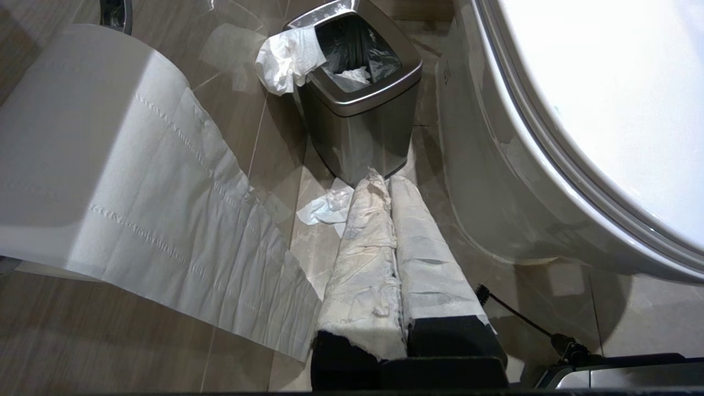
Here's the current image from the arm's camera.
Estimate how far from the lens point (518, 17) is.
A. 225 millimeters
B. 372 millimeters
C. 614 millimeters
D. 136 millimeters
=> B.
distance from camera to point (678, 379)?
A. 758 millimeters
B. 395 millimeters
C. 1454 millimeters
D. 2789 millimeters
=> B.
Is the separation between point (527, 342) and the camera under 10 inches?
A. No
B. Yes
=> A.
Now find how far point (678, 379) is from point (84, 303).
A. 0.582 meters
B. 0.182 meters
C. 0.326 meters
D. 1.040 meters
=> A.
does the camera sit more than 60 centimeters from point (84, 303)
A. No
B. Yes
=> A.
